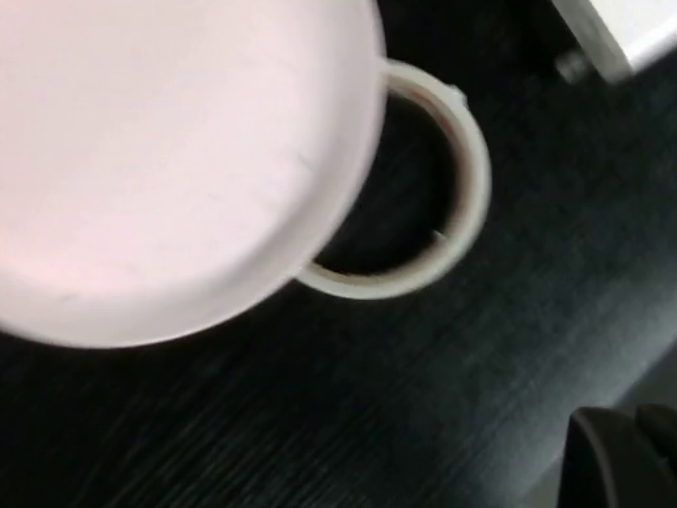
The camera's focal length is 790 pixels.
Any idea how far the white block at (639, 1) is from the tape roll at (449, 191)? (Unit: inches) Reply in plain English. The vector from the white block at (639, 1) to the tape roll at (449, 191) has a length of 3.9 inches.
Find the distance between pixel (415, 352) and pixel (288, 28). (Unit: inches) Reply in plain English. The 3D distance between pixel (415, 352) and pixel (288, 28) comes to 5.5 inches.
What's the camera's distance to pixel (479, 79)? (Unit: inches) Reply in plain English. Pixel (479, 79) lies at roughly 13.0 inches from the camera.
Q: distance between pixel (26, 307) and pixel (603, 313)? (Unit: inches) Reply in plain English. Taking depth into account, pixel (26, 307) and pixel (603, 313) are 9.1 inches apart.
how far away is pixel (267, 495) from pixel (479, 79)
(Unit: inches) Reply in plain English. In the real scene, pixel (479, 79) and pixel (267, 495) are separated by 7.6 inches, point to point.
